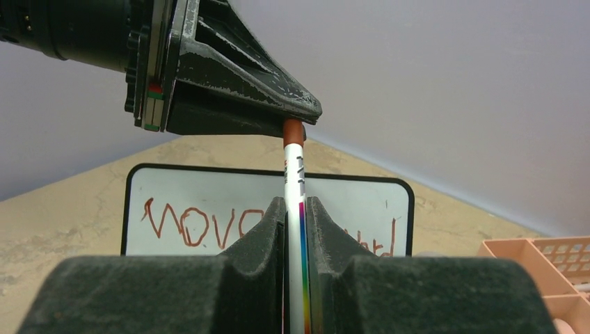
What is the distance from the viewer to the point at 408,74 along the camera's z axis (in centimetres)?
59.2

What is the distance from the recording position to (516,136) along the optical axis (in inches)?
20.15

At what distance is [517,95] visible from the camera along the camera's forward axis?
19.20 inches

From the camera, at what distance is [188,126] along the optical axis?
16.6cm

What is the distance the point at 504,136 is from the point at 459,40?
0.184 meters

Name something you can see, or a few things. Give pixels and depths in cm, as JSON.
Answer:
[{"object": "marker", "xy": [295, 170], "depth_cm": 15.2}]

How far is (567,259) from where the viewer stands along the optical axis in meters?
0.411

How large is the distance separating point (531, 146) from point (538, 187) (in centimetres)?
7.6

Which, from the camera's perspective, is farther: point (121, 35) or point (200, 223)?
point (200, 223)

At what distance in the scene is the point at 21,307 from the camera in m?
0.380

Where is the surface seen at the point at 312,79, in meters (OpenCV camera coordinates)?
(0.030, -0.231, 0.754)

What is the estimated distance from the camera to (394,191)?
295 mm

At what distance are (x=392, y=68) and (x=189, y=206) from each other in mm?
489

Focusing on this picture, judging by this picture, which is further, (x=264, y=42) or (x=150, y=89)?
(x=264, y=42)

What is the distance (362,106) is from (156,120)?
1.930 feet

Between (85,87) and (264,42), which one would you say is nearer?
(85,87)

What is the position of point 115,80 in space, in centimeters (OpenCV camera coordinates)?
(-40.2, -19.9, 64.8)

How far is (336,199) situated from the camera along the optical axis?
0.300 metres
